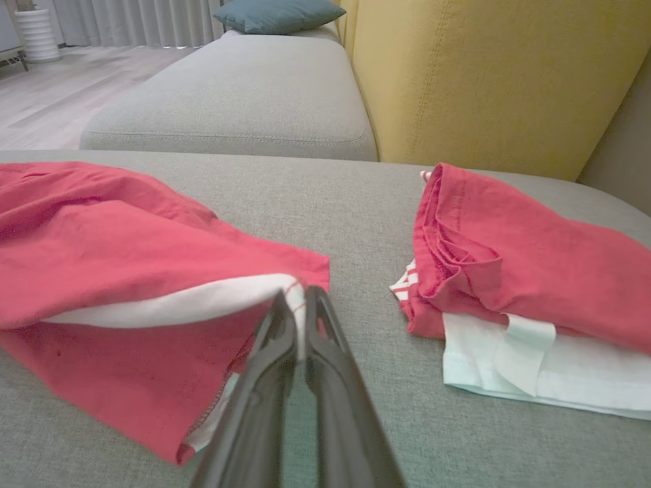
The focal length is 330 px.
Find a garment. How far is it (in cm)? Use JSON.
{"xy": [63, 255], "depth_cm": 16.5}
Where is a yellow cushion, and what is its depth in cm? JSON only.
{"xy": [494, 76], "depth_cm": 43.6}
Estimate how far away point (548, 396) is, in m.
0.175
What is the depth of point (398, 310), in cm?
21.8
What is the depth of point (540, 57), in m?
0.415
